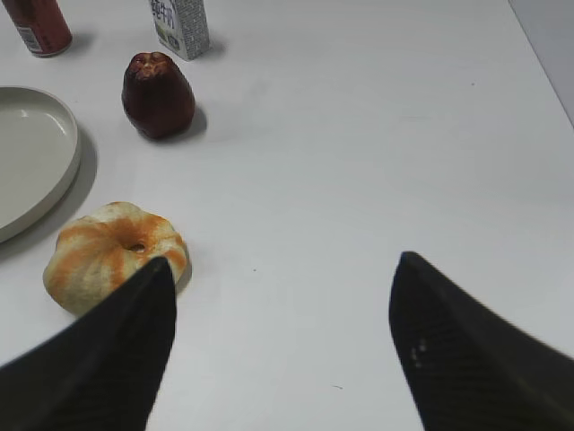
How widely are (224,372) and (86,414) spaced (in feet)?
0.864

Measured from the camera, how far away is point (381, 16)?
0.584m

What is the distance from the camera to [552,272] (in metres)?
0.356

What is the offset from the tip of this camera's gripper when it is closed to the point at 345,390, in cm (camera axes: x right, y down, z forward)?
(4.0, 10.7, 18.5)

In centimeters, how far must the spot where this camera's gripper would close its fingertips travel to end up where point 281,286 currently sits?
23.9

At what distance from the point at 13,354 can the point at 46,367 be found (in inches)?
12.52

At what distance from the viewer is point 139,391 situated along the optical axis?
0.095 m

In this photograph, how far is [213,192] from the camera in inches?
16.37

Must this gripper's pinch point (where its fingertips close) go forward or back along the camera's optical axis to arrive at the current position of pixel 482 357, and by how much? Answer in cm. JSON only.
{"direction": "back", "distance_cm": 4.7}

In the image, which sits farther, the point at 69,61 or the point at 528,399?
the point at 69,61

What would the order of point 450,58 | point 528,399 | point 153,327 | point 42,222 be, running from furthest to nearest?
point 450,58 → point 42,222 → point 153,327 → point 528,399

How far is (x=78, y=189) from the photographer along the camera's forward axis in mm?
423

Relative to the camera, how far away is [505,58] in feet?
1.712

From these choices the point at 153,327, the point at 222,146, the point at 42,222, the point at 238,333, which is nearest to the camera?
the point at 153,327

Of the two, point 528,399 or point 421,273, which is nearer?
point 528,399

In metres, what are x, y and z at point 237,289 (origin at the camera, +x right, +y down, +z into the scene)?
(-0.042, 0.073, 0.355)

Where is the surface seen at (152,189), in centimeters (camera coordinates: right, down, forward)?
(-13.0, -1.0, 42.0)

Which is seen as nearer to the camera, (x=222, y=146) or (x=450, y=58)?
(x=222, y=146)

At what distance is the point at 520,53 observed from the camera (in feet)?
1.729

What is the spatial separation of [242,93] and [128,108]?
12.8 cm

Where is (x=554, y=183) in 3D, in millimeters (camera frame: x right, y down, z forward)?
(245, -14, 410)

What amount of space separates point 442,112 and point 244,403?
346mm

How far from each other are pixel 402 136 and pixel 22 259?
1.209 ft

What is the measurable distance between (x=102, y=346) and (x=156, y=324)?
0.091ft

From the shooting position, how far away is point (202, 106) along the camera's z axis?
1.603 ft

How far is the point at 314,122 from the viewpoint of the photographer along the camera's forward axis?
18.41 inches

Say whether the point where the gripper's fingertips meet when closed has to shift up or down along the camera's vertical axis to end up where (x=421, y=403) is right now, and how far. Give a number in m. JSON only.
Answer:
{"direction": "down", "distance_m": 0.022}
